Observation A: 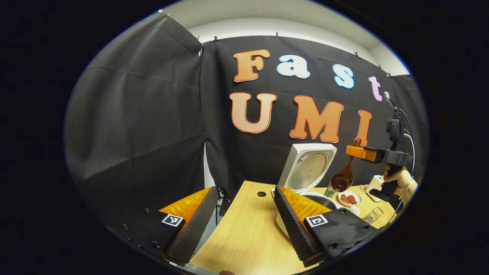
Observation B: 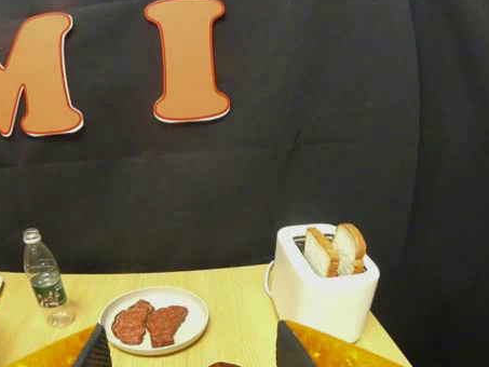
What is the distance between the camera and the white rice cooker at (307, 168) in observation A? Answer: ~394 millimeters
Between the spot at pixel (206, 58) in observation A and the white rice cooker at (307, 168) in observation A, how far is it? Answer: ~1132 millimeters
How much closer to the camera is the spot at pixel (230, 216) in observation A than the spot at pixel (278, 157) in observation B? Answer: 304 millimeters
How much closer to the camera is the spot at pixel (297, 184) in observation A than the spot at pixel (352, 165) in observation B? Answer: 376 millimeters
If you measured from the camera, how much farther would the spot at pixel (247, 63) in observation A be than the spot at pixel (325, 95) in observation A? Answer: ~101 millimeters
